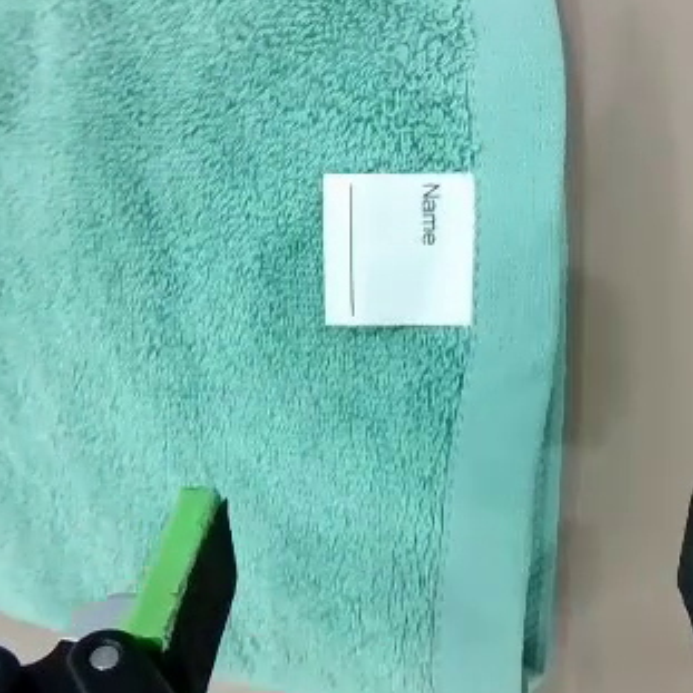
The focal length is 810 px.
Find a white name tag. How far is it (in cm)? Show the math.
Position in the image: (399, 250)
Opposite edges: (399, 174), (399, 326)
Span in pixels = 326 - 174 = 152 px
Actual span ~ 3.2 cm
Depth = focal length * actual span / span in pixels = 810 * 3.2 / 152 = 17.1 cm
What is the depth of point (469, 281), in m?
0.17
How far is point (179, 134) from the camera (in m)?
0.18
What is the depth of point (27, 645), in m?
0.22
